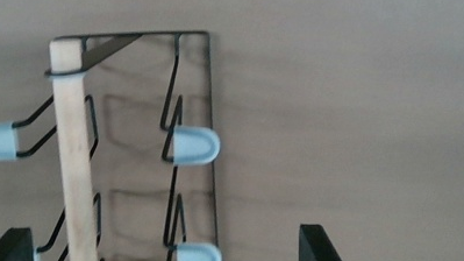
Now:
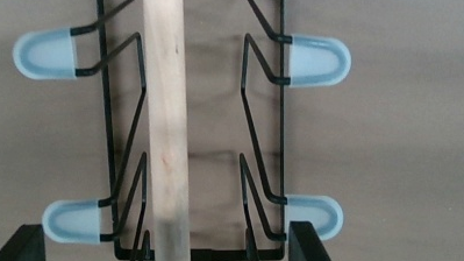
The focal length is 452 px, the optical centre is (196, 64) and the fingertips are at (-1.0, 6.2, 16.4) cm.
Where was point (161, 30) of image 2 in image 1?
[68, 134]
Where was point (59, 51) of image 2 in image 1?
[4, 139]
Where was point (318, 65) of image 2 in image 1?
[194, 149]
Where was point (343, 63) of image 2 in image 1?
[213, 147]
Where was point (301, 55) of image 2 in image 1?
[181, 141]
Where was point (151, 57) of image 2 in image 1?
[62, 152]
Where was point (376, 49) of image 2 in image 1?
[289, 106]
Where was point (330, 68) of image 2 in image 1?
[204, 150]
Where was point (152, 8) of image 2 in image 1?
[61, 119]
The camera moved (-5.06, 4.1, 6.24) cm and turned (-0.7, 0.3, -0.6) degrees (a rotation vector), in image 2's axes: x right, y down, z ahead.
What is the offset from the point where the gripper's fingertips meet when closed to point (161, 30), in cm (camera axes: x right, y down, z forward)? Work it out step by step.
In image 1: (68, 134)
Lens distortion: small
With the camera's turn undone = (68, 134) rotated by (0.7, -0.3, 0.6) degrees = (65, 127)
Parallax in y = 127 - 30 = 97 px
Pixels from centre = 127 - 64 = 63 px
Depth = (focal length · move down - pixels from centre · move ahead) / parallax = (452 · 4.1 - 63 · 6.24) / 97 = (1853.2 - 393.12) / 97 = 1460.08 / 97 = 15.1 cm
Right of the camera = (x - centre x) · depth / focal length = (161 - 196) · 15.1 / 452 = -1.2 cm
Down from the camera = (y - centre y) · depth / focal length = (30 - 64) · 15.1 / 452 = -1.1 cm
Offset = (right, down, depth) - fingertips = (-1.2, -1.1, 15.1) - (-1.0, 6.2, 16.4) = (-0.2, -7.3, -1.3) cm
If I closed now, would that point be between the fingertips? no
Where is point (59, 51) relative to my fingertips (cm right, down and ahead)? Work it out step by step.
In image 1: (4, 139)
Lens distortion: small
With the camera's turn undone = (4, 139) rotated by (0.7, -0.3, 0.6) degrees = (1, 131)
Parallax in y = 131 - 51 = 80 px
Pixels from centre = 131 - 64 = 67 px
Depth = (focal length · move down - pixels from centre · move ahead) / parallax = (452 · 4.1 - 67 · 6.24) / 80 = (1853.2 - 418.08) / 80 = 1435.12 / 80 = 17.9 cm
Right of the camera = (x - centre x) · depth / focal length = (59 - 196) · 17.9 / 452 = -5.4 cm
Down from the camera = (y - centre y) · depth / focal length = (51 - 64) · 17.9 / 452 = -0.5 cm
Offset = (right, down, depth) - fingertips = (-5.4, -0.5, 17.9) - (-1.0, 6.2, 16.4) = (-4.4, -6.7, 1.5) cm
If I closed now, would that point be between the fingertips? no
